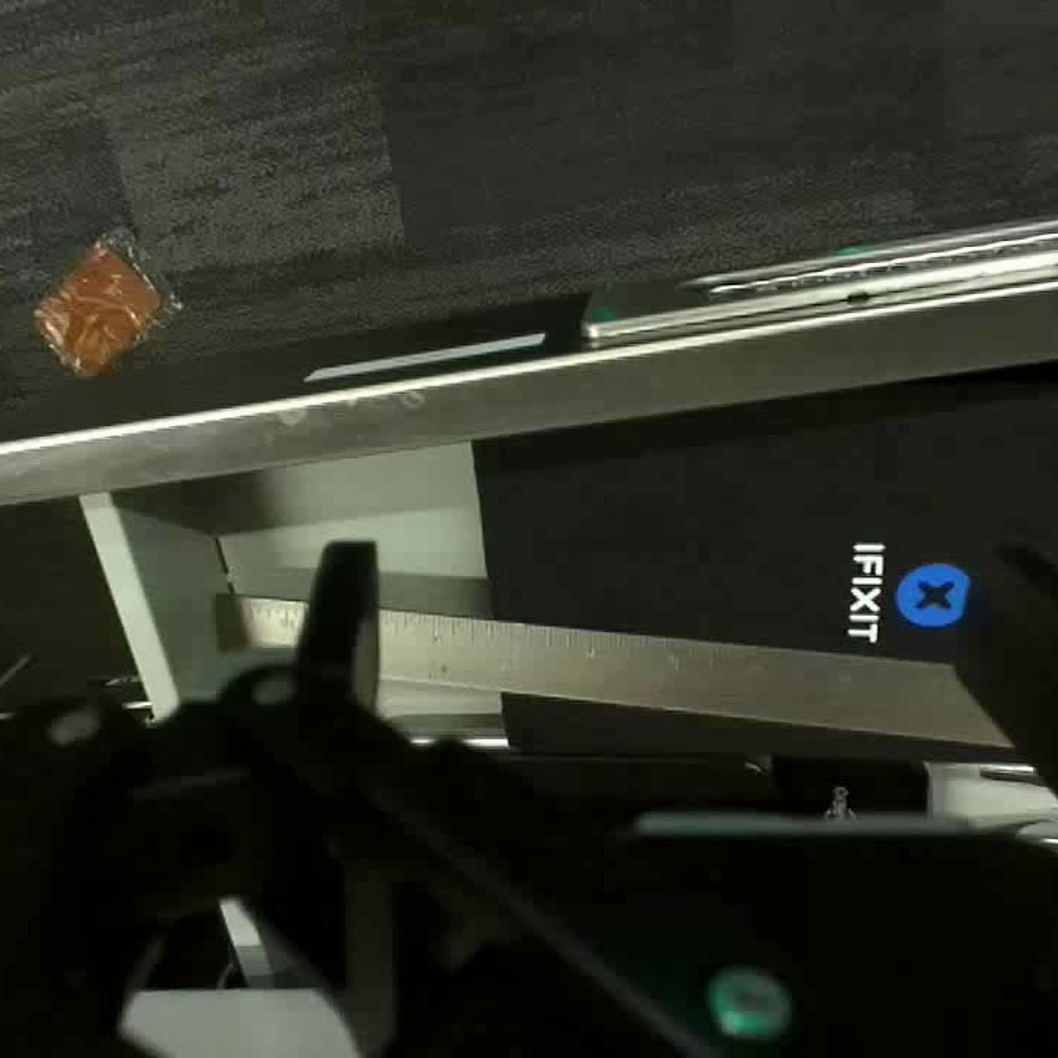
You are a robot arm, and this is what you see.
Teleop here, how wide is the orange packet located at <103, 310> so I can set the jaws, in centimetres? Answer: My estimate is 10.5 cm.
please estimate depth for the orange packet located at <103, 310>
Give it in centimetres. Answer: Depth: 114.1 cm.
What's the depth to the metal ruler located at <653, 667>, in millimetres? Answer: I'd say 335 mm.
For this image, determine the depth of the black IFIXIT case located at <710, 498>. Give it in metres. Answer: Somewhere near 0.316 m.
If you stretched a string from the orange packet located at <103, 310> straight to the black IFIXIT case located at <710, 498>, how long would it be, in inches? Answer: It's about 38.3 in.
